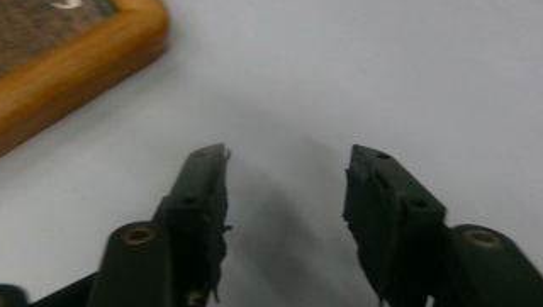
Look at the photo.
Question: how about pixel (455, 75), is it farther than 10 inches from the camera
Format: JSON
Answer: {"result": false}

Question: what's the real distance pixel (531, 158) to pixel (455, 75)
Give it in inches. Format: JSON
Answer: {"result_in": 1.7}

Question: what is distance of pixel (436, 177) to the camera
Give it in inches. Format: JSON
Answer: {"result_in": 5.5}

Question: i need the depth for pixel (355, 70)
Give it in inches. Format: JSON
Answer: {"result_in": 6.0}

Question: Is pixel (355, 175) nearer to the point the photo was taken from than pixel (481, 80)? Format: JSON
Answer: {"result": true}

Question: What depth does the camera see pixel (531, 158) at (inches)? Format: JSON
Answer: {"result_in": 5.9}

